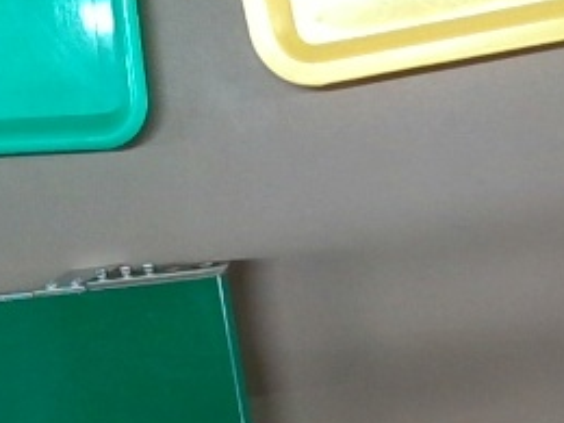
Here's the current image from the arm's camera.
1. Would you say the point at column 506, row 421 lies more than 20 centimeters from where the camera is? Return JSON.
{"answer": true}
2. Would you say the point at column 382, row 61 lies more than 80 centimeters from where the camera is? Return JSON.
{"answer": false}
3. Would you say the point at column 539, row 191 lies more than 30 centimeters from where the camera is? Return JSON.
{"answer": true}
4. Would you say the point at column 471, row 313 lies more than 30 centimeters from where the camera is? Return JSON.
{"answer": true}
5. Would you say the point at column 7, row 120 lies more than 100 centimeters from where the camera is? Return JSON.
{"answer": false}
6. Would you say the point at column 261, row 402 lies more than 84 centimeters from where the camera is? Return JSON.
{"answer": false}
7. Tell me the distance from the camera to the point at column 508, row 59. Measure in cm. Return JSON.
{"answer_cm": 51.6}
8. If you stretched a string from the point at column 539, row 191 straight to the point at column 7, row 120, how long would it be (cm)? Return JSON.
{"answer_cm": 34.2}
